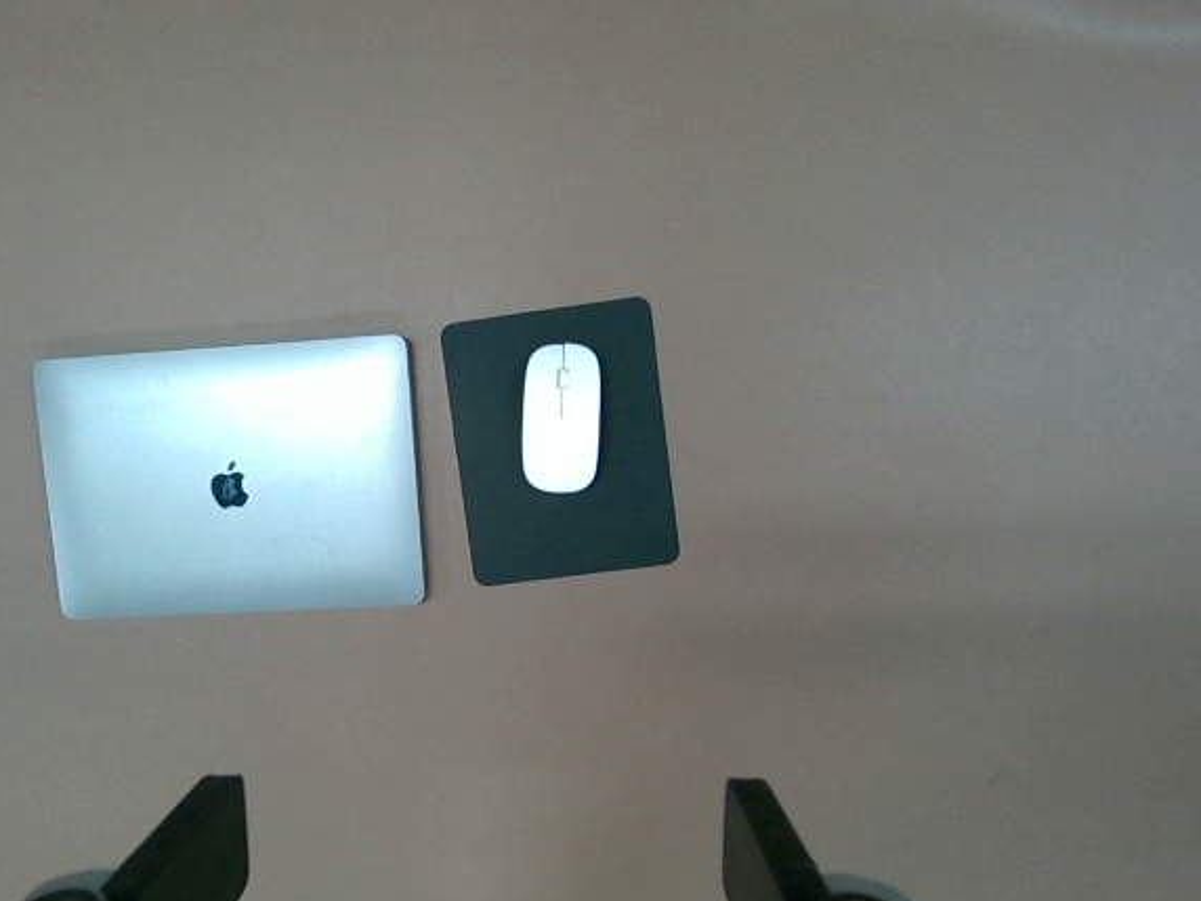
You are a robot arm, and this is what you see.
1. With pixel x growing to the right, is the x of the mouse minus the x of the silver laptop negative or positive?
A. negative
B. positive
B
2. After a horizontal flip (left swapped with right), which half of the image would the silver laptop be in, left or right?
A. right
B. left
A
